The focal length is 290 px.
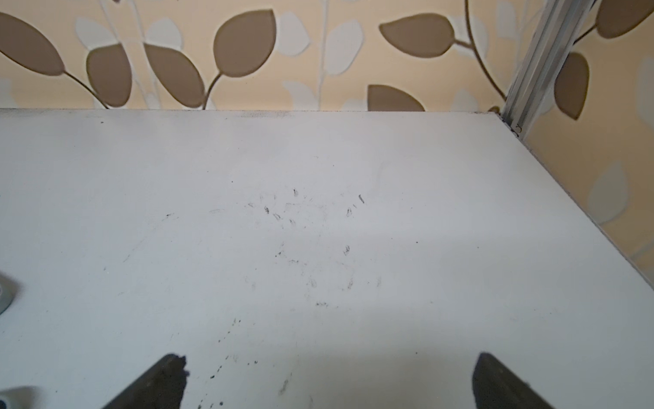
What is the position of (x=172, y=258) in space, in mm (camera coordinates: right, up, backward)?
(-133, -43, -250)

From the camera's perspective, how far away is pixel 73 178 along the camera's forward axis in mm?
329

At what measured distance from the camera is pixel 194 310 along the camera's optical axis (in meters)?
0.216

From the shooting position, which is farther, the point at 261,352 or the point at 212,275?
the point at 212,275

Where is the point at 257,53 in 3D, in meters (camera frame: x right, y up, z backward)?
(-0.104, 0.213, -0.439)

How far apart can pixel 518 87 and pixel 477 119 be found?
0.089 m

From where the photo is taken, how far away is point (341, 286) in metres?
0.231

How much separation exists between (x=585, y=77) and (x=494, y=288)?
33.2 cm

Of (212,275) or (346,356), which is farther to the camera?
(212,275)

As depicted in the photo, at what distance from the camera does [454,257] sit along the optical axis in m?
0.252

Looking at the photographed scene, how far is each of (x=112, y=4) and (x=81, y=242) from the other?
33.1 cm

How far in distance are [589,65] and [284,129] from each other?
0.406 m

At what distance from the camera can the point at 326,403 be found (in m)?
0.174

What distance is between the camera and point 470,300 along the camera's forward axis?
22.3 centimetres

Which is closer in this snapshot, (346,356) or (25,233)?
(346,356)

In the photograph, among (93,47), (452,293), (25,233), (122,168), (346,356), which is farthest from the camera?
(93,47)

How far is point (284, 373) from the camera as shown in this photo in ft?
0.607

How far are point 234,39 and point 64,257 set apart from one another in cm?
33.6

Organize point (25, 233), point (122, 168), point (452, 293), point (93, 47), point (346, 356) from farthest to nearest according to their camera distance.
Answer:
point (93, 47) → point (122, 168) → point (25, 233) → point (452, 293) → point (346, 356)

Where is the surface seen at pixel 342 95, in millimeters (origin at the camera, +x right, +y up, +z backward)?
(26, 166, -476)

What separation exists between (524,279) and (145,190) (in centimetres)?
37.2

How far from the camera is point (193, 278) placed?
0.774 ft

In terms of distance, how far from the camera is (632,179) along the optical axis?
1.030ft
